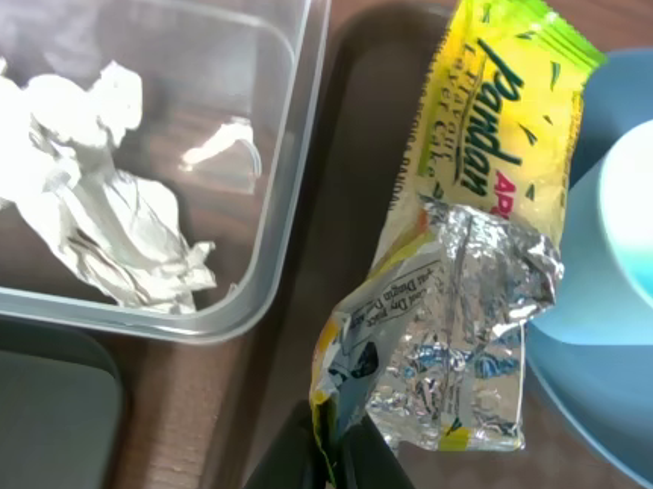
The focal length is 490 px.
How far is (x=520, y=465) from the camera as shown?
20.7 cm

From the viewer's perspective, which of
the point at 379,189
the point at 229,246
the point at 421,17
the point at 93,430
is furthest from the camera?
the point at 421,17

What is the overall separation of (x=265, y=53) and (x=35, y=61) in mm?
117

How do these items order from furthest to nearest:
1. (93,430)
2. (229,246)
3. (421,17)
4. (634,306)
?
(421,17) → (229,246) → (93,430) → (634,306)

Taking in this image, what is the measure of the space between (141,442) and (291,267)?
94 millimetres

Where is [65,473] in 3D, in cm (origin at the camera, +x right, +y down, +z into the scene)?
(-9.9, 8.7, 18.3)

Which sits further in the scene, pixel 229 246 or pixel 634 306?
pixel 229 246

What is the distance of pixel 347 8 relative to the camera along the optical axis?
0.911ft

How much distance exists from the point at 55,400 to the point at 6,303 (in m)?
0.098

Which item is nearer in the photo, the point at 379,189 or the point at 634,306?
the point at 634,306

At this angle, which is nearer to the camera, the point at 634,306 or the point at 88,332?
the point at 634,306

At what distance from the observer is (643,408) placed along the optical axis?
0.218 metres

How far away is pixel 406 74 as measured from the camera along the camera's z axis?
0.869 feet

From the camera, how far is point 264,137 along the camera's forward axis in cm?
23.8

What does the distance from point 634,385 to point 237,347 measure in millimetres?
180

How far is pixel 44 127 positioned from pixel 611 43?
308mm

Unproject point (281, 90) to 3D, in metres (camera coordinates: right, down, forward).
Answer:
(-0.019, -0.065, 0.207)

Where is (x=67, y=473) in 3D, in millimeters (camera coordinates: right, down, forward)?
(-99, 87, 183)

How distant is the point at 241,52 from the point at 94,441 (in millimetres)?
165

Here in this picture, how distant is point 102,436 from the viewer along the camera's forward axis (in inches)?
7.43

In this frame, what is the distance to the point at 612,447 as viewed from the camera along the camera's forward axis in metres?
0.186

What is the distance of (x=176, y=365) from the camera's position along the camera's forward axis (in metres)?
0.203

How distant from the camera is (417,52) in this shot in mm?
270
